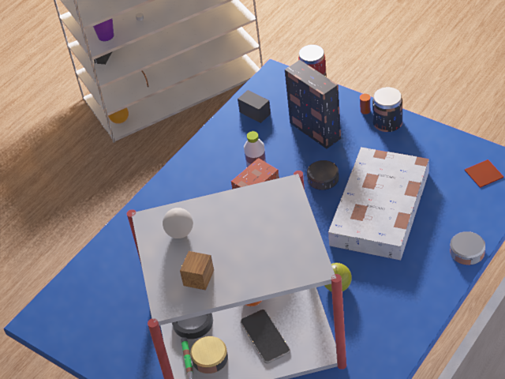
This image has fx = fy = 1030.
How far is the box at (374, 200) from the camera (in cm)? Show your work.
True span ≈ 19.4 cm
Edge pixels: (344, 191), (415, 213)
Span in pixels = √((415 - 344)² + (213 - 191)²) = 74 px
Distance from the camera = focal length · true span / span in pixels = 1030 · 19.4 / 74 = 270.0 cm
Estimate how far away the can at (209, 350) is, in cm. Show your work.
True span ≈ 8.7 cm
Edge pixels: (209, 336), (209, 373)
Span in pixels = 373 - 336 = 37 px
Distance from the camera = focal length · true span / span in pixels = 1030 · 8.7 / 37 = 242.2 cm
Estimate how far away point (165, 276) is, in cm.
218.0
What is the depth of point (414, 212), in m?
2.640
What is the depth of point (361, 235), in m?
2.557
